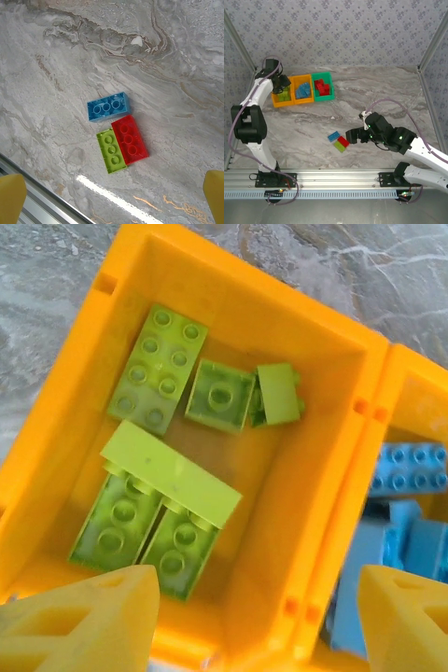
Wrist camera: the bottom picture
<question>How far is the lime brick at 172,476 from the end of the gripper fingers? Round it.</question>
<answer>It measures 3 inches.</answer>
